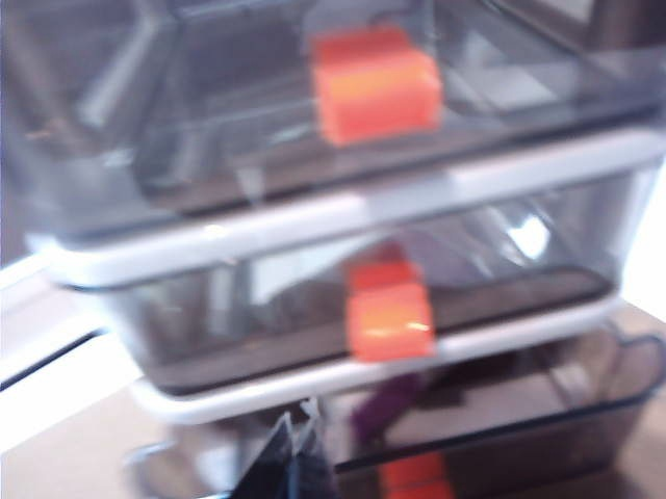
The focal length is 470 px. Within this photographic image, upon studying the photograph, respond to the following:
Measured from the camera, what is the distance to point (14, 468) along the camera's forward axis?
0.907 ft

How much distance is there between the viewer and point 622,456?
21.9cm

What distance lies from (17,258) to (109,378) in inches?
8.25

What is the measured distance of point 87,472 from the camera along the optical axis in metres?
0.264

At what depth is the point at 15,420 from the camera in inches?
12.00

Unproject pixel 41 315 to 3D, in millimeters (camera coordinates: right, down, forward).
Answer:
(-242, 52, 383)

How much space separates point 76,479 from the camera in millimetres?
263

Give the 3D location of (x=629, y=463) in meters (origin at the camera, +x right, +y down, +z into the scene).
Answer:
(0.132, 0.097, 0.217)

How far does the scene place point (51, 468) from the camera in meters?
0.272

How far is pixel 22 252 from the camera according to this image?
1.453ft

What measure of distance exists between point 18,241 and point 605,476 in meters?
0.484

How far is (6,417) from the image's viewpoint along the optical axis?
30.8cm

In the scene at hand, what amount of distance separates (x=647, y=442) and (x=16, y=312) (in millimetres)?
449

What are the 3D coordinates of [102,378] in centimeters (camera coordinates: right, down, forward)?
(-16.1, 8.6, 31.9)

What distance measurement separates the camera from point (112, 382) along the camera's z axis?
1.029 feet
